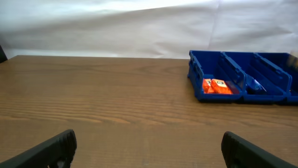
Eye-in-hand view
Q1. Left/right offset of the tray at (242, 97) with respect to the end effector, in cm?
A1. 21.4 to the right

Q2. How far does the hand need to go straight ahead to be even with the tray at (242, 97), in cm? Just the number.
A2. 24.8

